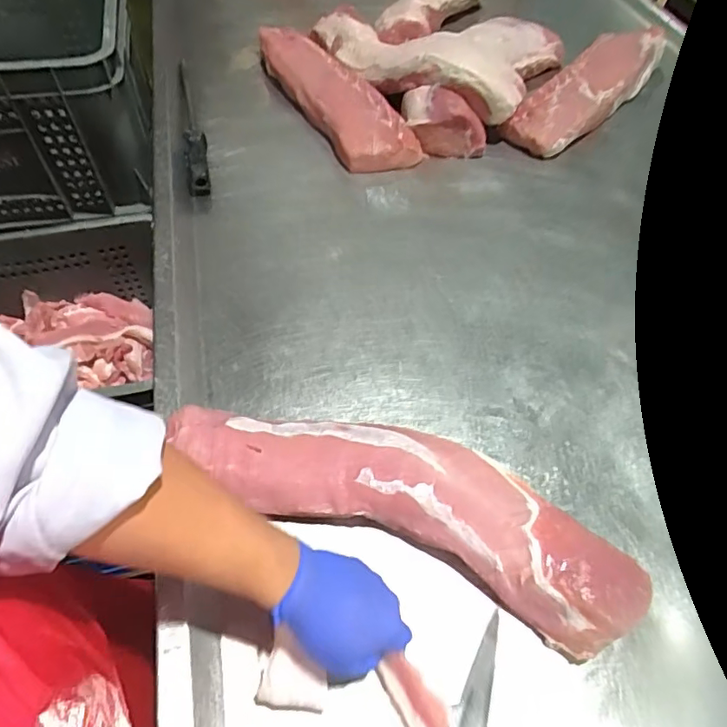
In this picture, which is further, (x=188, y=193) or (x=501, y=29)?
(x=501, y=29)

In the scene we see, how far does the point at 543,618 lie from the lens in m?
0.468

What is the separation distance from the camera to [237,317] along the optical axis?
2.230 ft

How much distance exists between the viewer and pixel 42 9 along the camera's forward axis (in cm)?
89.9

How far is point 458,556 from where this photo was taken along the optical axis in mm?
494

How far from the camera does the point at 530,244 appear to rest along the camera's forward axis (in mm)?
817

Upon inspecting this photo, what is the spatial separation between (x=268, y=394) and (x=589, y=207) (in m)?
0.627

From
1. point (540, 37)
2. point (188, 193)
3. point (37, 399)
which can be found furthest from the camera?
point (540, 37)

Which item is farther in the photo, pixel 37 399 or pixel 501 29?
pixel 501 29

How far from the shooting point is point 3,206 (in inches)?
33.00

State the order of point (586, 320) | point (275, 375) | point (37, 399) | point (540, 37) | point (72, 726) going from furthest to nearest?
point (540, 37) → point (586, 320) → point (275, 375) → point (37, 399) → point (72, 726)

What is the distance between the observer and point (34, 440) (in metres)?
0.306

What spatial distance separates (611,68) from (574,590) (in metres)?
1.008

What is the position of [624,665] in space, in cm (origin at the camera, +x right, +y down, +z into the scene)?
(23.2, 26.9, 47.3)

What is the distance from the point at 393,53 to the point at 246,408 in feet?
2.550

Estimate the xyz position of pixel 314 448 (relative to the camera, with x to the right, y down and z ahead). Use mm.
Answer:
(-49, 84, 528)

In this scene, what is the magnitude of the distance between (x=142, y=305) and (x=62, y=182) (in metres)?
0.258

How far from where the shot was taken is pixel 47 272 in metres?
0.904

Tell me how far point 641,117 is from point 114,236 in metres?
1.028

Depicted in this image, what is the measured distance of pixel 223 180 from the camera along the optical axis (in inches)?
33.79

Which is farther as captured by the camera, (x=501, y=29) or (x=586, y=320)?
(x=501, y=29)

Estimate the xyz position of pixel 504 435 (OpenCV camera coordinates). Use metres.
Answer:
(0.159, 0.081, 0.600)

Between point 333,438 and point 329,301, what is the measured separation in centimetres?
23.5
